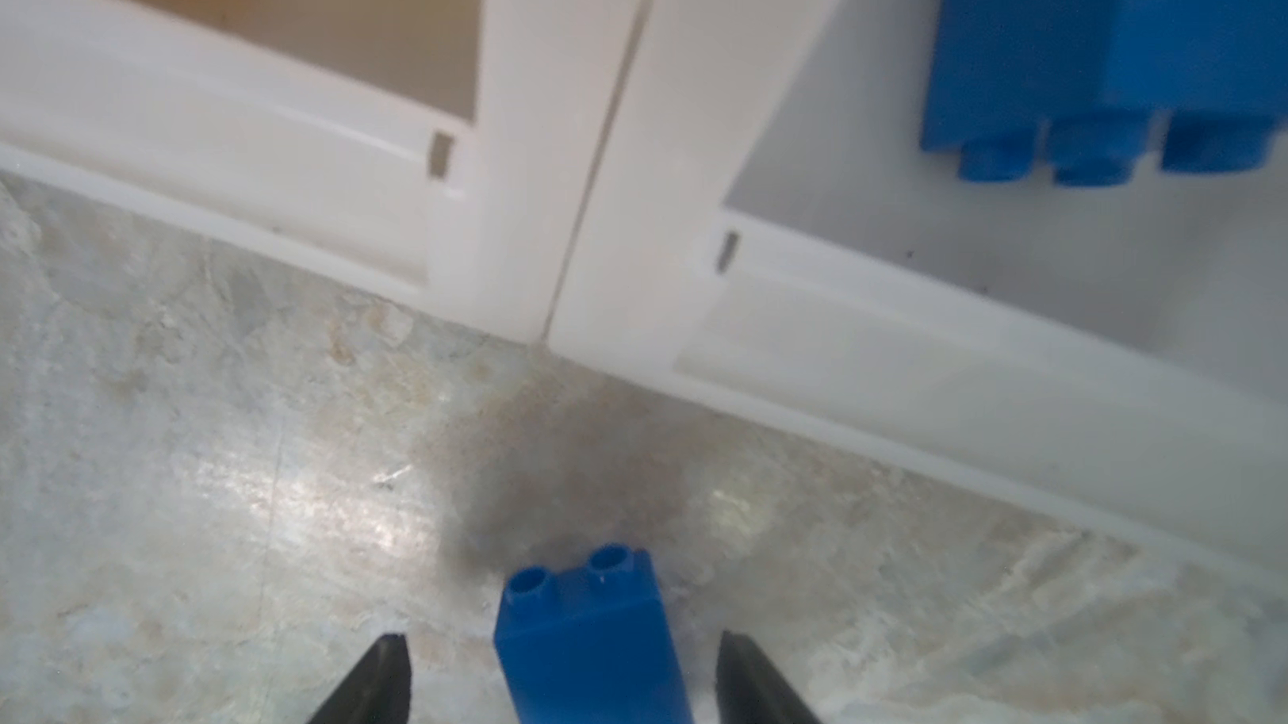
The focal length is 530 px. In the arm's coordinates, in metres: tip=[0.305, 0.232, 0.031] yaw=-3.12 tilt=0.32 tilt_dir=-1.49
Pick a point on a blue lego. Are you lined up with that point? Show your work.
Blue lego: pixel (584, 640)
Going straight down, the gripper lands at: (559, 656)
Offset right in the picture ~ 0.004 m
Offset up in the picture ~ 0.003 m
Picture right, in the arm's axes = (cos(yaw), sin(yaw)) = (cos(-3.12), sin(-3.12)) = (-1.000, -0.022)
Picture up, in the arm's axes = (-sin(yaw), cos(yaw)) = (0.022, -1.000)
Move = offset right * picture right + offset up * picture up = 0.004 * (-1.000, -0.022) + 0.003 * (0.022, -1.000) = (-0.004, -0.003) m
Target = tip + move = (0.305, 0.232) + (-0.004, -0.003) = (0.301, 0.229) m
Distance to move = sqrt((-0.004)**2 + (-0.003)**2) = 0.005 m
Lined up (within 0.02 m)? 0.005 < 0.02, so yes
